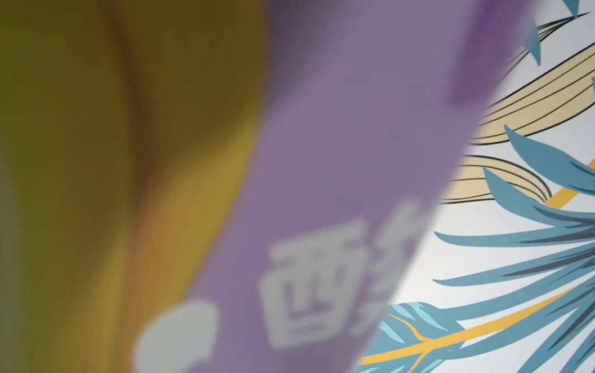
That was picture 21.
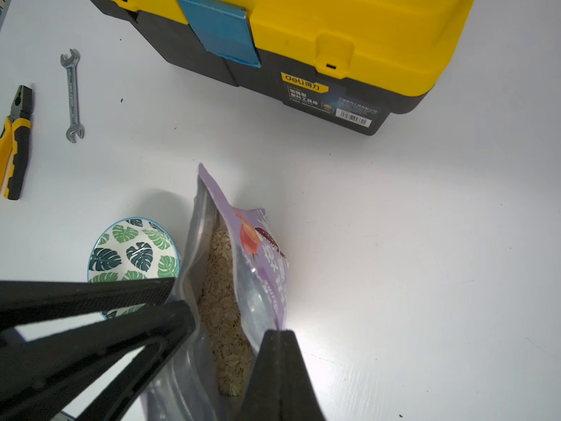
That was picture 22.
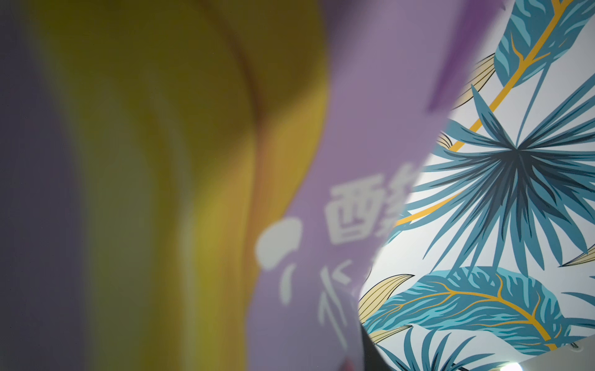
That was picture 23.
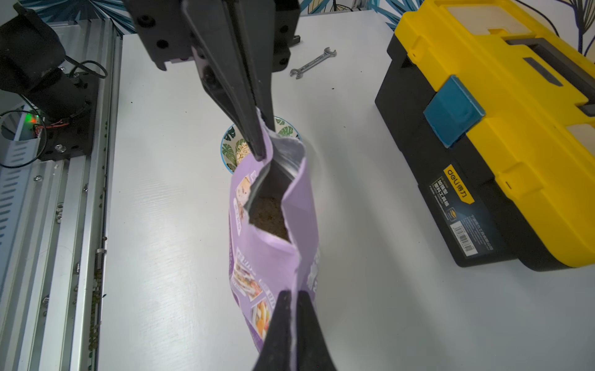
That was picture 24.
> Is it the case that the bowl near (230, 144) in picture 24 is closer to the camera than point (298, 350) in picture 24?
No.
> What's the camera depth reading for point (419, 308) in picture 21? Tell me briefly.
Depth: 533 millimetres.
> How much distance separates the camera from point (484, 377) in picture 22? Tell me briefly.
Approximately 273 millimetres.
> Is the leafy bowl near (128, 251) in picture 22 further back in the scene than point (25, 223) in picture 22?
No.
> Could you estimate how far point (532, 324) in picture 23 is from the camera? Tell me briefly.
About 543 millimetres.
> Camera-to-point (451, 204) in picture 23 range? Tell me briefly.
That's 496 millimetres.
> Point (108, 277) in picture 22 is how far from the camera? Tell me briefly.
307 millimetres.
